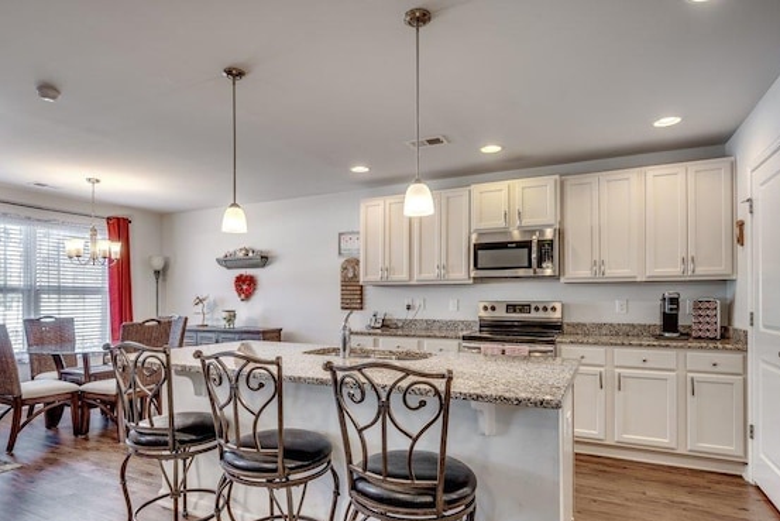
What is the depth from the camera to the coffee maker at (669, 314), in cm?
373.8
